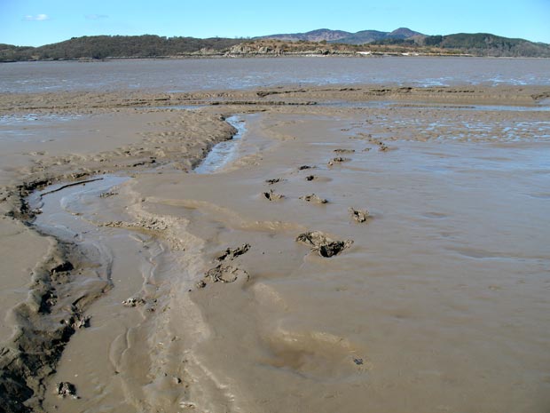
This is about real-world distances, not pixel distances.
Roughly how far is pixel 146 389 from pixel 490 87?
26.1 meters

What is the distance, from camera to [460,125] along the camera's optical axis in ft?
43.9

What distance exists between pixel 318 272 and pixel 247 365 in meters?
1.48

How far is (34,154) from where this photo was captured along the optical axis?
389 inches

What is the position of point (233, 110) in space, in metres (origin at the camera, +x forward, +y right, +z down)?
(18.16, -1.67, -3.88)

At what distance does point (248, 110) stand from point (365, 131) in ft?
22.2

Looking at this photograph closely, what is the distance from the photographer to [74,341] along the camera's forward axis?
140 inches

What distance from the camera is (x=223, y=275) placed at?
441cm

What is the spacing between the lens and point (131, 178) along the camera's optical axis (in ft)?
28.2

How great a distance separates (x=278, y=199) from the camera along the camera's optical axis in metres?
6.49

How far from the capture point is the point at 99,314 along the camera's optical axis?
3.95 metres

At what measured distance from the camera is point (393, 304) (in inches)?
144

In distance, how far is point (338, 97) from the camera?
22.4 metres

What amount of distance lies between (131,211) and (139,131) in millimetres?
6841

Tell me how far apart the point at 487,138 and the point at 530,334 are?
9233 millimetres

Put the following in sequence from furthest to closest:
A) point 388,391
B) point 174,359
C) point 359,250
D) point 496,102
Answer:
point 496,102, point 359,250, point 174,359, point 388,391

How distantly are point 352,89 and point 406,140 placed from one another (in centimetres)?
1413

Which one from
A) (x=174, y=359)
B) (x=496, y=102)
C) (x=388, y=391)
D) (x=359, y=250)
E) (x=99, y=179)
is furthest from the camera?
(x=496, y=102)

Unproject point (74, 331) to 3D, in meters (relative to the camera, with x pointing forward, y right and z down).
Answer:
(3.69, -1.66, 1.03)

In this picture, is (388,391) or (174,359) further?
(174,359)

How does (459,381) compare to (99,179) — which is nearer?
(459,381)

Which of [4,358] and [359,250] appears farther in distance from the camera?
[359,250]

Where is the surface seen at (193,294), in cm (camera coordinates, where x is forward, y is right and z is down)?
(409, -74, 80)
